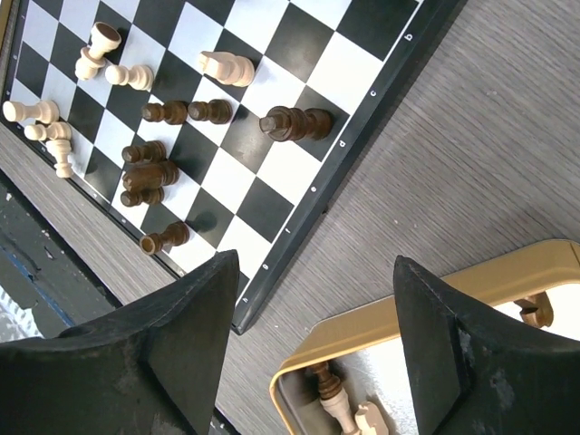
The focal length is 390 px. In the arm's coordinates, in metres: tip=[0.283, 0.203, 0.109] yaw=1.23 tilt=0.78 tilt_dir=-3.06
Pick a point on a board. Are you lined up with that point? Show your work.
Board: pixel (336, 52)
Spot straight below the gripper: (376, 218)
Gap right in the picture ≈ -0.020 m
Gap up in the picture ≈ 0.093 m
Picture right, in the arm's axes = (cos(yaw), sin(yaw)) = (cos(1.23), sin(1.23)) = (0.334, 0.942)
Picture up, in the arm's axes = (-sin(yaw), cos(yaw)) = (-0.942, 0.334)
Move = gap right × picture right + gap up × picture up = -0.020 × (0.334, 0.942) + 0.093 × (-0.942, 0.334) = (-0.094, 0.012) m
New position = tip + move = (0.283, 0.203) + (-0.094, 0.012) = (0.189, 0.215) m
Distance to move = √((-0.094)² + 0.012²) = 0.095 m
Lined up (within 0.02 m)? 0.095 ≥ 0.02, so no
